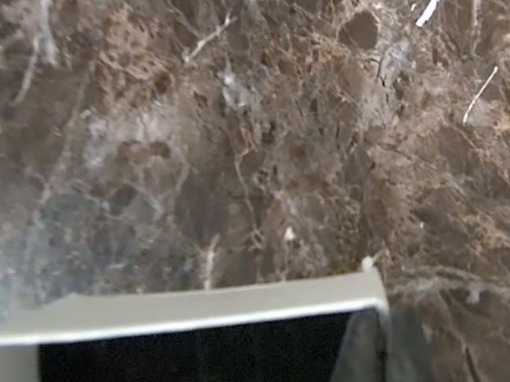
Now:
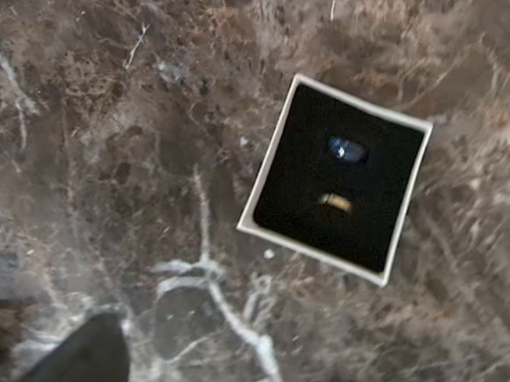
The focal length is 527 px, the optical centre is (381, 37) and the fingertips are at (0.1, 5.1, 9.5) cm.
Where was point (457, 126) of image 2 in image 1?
out of view
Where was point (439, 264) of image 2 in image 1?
out of view
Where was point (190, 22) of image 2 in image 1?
[287, 39]
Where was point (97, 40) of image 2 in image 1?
[166, 7]
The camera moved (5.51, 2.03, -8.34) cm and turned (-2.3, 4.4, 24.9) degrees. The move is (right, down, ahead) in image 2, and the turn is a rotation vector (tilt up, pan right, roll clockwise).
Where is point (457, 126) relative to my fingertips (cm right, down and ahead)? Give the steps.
Same point in image 1: out of view, so can't triangulate
Depth by eye ≈ 29.0 cm
Right of the camera ≈ 4.2 cm
Down from the camera ≈ 4.6 cm
From the fingertips = (right, down, depth) − fingertips = (4.2, 4.6, 29.0) − (0.1, 5.1, 9.5) = (4.1, -0.5, 19.5) cm
Between the fingers? no
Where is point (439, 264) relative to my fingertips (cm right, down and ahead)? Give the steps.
Same point in image 1: out of view, so can't triangulate
Depth by eye ≈ 26.9 cm
Right of the camera ≈ 3.0 cm
Down from the camera ≈ 10.8 cm
From the fingertips = (right, down, depth) − fingertips = (3.0, 10.8, 26.9) − (0.1, 5.1, 9.5) = (2.9, 5.7, 17.4) cm
Between the fingers? no
